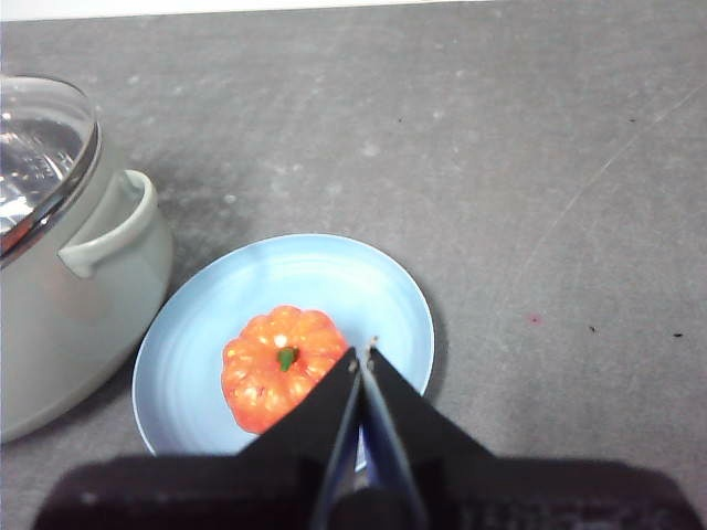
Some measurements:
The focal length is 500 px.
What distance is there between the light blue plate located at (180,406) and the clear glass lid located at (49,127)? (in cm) Roughly 22.8 cm.
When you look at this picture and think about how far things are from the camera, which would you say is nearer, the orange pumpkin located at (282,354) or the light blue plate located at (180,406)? The orange pumpkin.
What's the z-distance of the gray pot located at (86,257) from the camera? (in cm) Roughly 27.6 cm.
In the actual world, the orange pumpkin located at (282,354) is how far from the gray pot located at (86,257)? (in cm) Roughly 12.0 cm.
